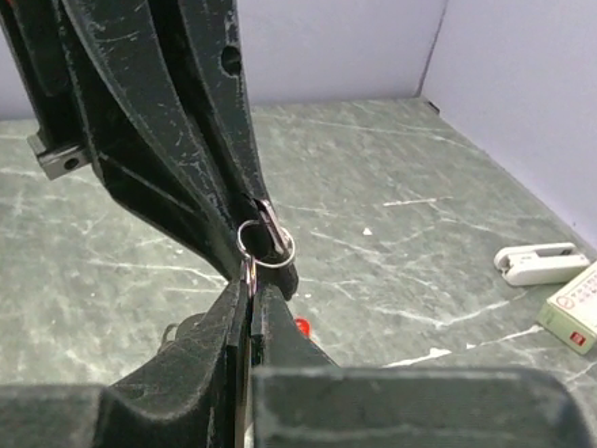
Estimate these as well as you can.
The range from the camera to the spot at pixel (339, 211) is 26.1 in.
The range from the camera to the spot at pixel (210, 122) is 6.5 in.
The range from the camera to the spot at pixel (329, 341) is 19.7 in.
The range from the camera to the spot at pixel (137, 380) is 3.1 in.
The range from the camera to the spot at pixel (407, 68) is 37.6 in.
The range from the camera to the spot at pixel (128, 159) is 7.4 in.
